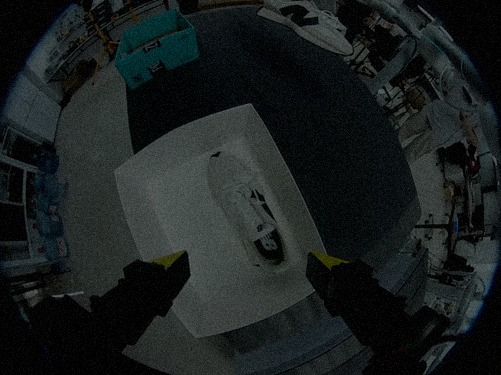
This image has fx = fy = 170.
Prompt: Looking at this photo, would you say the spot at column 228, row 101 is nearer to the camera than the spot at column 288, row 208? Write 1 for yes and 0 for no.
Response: 0

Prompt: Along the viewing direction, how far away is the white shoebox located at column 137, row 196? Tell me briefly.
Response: 12.2 inches from the camera.

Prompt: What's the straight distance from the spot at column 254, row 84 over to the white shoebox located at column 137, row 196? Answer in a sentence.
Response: I'd say 18.4 inches.

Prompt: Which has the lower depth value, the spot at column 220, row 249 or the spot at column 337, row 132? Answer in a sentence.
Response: The spot at column 220, row 249 is closest.

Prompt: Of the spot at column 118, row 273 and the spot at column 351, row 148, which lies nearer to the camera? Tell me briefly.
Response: The spot at column 351, row 148, I think.

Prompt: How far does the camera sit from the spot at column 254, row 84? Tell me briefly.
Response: About 17.8 inches from the camera.

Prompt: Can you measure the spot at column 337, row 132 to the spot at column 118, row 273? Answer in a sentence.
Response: I'd say 72.0 inches.

